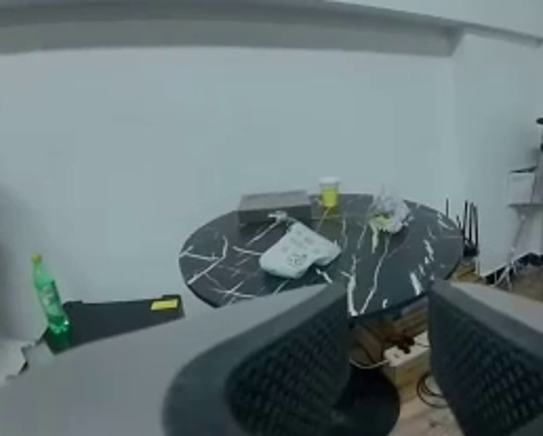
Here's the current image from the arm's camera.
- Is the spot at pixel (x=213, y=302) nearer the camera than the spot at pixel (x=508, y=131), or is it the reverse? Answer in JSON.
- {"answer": "spot at pixel (x=213, y=302)"}
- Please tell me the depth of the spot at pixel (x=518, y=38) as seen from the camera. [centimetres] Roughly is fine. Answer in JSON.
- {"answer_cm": 116}
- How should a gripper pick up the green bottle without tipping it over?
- Grip gently around its middle
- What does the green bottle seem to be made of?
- Clear green plastic
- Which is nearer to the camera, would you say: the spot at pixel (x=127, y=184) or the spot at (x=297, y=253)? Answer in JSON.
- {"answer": "spot at (x=297, y=253)"}
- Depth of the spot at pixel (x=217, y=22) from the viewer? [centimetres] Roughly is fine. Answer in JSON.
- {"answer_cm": 107}
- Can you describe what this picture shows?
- A round black table with white marble-like veins stands near a pale wall with a few items on it, while a green bottle stands off to the left and dark gripper jaws fill the foreground.
